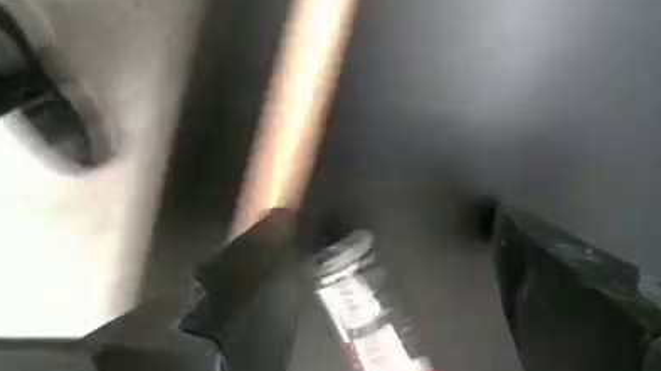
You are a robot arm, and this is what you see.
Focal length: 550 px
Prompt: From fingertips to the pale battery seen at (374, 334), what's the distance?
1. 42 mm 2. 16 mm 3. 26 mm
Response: 3

